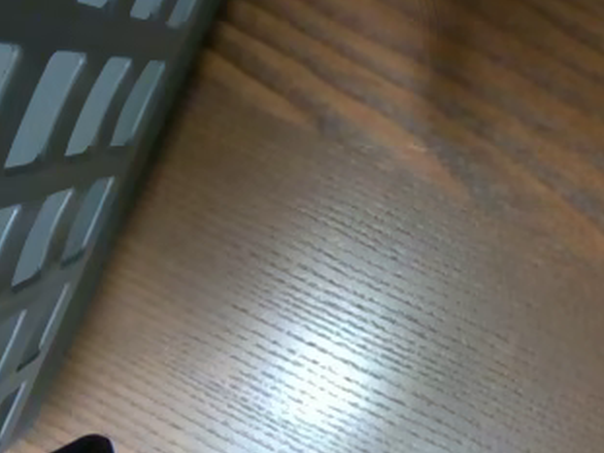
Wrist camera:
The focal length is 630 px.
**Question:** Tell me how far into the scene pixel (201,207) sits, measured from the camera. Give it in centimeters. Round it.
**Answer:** 24 centimeters

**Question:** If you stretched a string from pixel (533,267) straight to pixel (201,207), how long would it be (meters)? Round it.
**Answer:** 0.12 meters

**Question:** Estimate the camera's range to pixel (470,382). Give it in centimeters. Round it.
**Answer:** 22 centimeters

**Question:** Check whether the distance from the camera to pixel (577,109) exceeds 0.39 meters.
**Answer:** no

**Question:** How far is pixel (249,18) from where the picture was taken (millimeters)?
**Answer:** 225 millimeters

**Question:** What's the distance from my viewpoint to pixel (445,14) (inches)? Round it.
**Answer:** 8 inches

